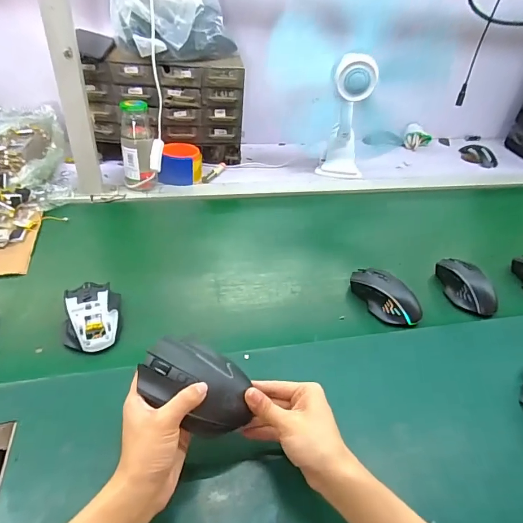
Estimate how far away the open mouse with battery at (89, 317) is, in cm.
51.9
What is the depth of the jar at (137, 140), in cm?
76.2
